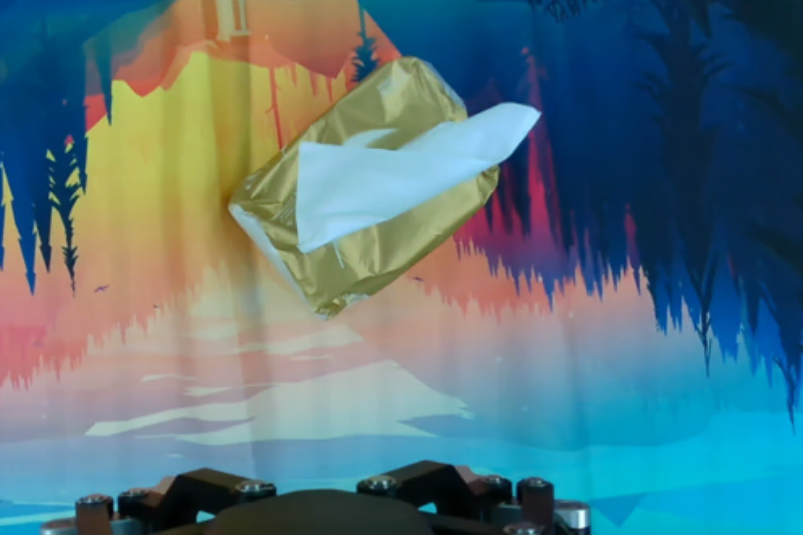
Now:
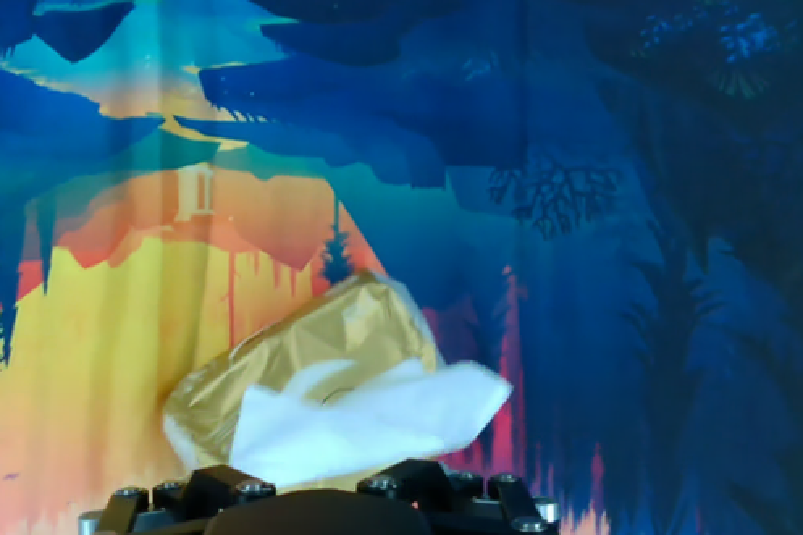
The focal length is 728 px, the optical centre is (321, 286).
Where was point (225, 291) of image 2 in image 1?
[270, 103]
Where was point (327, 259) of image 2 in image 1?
[358, 64]
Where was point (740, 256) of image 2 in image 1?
[740, 17]
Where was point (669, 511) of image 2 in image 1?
[701, 261]
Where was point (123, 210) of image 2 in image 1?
[170, 37]
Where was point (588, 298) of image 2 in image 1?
[603, 71]
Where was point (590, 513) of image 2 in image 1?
[628, 268]
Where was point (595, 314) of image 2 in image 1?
[611, 85]
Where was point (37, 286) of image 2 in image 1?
[103, 117]
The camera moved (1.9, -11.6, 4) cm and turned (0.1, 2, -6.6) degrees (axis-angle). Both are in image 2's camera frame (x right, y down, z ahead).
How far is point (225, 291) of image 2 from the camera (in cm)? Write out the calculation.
In image 1: (270, 103)
Lens distortion: small
With the camera's turn undone = (270, 103) rotated by (-0.1, -2, 6.6) degrees = (266, 98)
Disparity in y = 98 - 291 = -193 px
Pixels from centre = 98 - 286 = -188 px
Depth = (focal length × move down - pixels from centre × move ahead) / disparity = (728 × (-11.6) - (-188) × 4) / (-193) = (-8444.8 - (-752)) / (-193) = -7692.8 / (-193) = 39.9 cm
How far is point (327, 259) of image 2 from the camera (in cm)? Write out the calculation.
In image 1: (358, 64)
Lens distortion: small
With the camera's turn undone = (358, 64) rotated by (-0.1, -2, 6.6) degrees = (358, 70)
Disparity in y = 70 - 259 = -189 px
Pixels from centre = 70 - 286 = -216 px
Depth = (focal length × move down - pixels from centre × move ahead) / disparity = (728 × (-11.6) - (-216) × 4) / (-189) = (-8444.8 - (-864)) / (-189) = -7580.8 / (-189) = 40.1 cm
